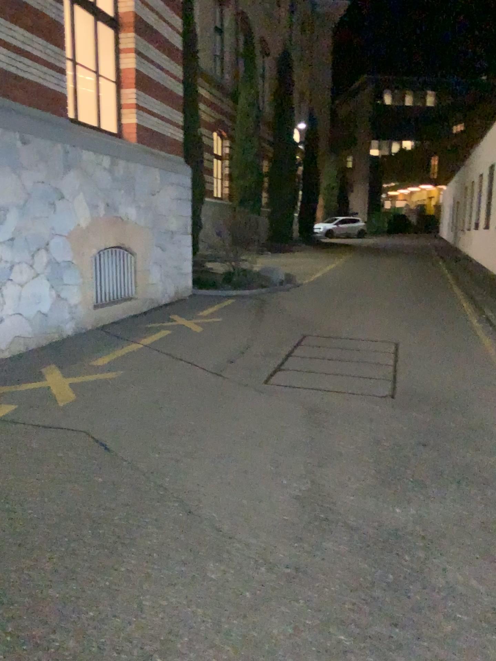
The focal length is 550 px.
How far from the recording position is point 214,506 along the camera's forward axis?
2.92 m

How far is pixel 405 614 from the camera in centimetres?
216

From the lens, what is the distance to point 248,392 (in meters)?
4.77

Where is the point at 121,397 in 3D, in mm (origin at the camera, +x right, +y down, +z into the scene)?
(-1042, 618, 4547)

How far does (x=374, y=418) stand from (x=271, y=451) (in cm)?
103

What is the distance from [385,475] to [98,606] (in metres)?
1.84

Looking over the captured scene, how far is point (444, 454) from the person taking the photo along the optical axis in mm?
3604

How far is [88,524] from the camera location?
2713 mm

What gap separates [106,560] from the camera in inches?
96.0

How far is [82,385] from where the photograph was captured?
16.0 ft

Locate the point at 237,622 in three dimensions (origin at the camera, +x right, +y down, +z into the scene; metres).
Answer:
(-0.04, 1.15, 2.11)

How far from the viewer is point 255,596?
224cm

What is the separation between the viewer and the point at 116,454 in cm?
349

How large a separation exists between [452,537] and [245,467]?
124 centimetres

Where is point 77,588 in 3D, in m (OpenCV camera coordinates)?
(-0.70, 1.09, 2.26)

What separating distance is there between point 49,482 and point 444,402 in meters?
3.10

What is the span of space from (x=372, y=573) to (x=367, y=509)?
55 centimetres
